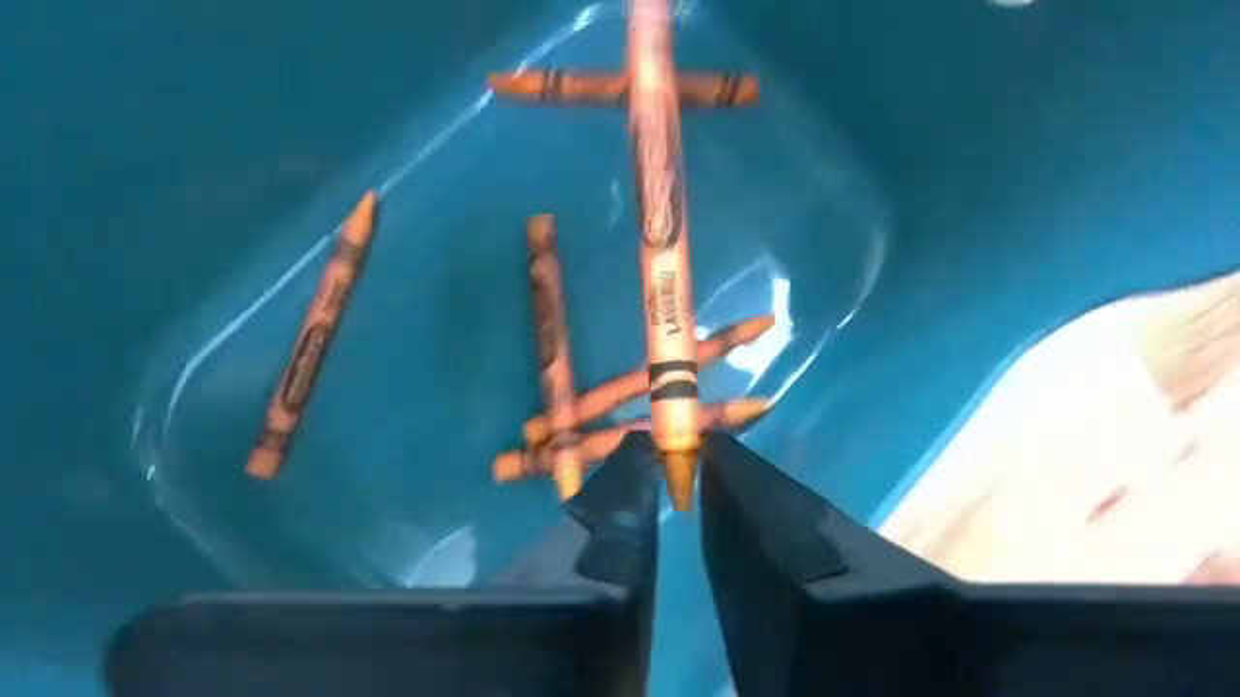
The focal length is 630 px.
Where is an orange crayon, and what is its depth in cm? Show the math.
Pixel: (291, 397)
Edge pixels: (257, 478), (373, 195)
Apparent size = sqrt((373 - 257)^2 + (478 - 195)^2) = 306 px
Real size ≈ 9.2 cm
Distance from the camera = focal length * real size / apparent size = 630 * 9.2 / 306 = 18.9 cm
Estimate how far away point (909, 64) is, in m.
0.177
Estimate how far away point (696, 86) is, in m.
0.210
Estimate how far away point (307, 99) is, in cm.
16.1
